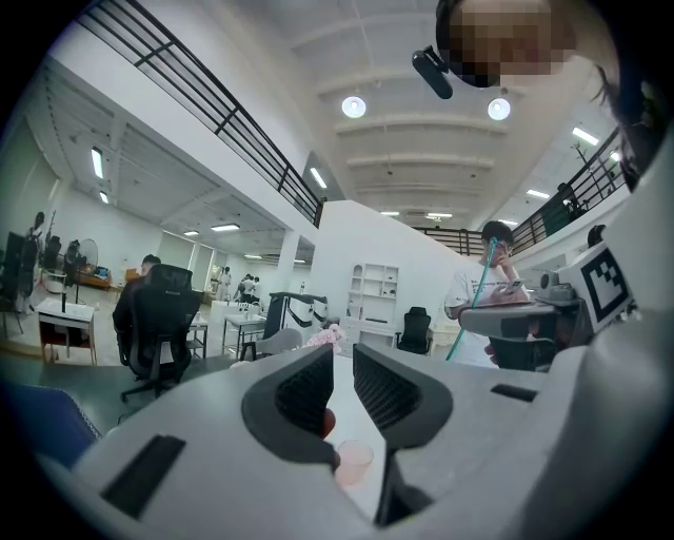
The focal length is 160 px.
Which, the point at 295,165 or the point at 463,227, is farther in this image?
the point at 463,227

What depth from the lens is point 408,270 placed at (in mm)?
3030

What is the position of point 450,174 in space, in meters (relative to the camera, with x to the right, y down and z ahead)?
(3.932, -3.294, 4.469)

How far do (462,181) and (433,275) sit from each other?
4593mm

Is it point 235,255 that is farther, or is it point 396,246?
point 235,255

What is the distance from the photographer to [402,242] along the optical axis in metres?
3.181

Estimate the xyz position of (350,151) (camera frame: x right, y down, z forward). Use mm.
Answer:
(380, -3984, 4728)

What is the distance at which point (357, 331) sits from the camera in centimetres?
261.0

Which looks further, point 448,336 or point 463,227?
point 463,227

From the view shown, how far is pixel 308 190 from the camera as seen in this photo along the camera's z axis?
3.671 metres

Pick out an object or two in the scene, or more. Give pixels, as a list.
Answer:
- stick (484, 270)
- cup (354, 461)

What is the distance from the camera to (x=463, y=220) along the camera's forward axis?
643.0cm

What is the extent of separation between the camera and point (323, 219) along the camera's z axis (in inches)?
156.79

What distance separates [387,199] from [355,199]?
1.455 metres

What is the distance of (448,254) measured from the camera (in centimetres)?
287.6

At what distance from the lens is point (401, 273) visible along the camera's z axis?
3050 millimetres

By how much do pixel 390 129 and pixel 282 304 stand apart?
211.42 inches

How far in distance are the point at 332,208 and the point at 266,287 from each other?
3.603 metres
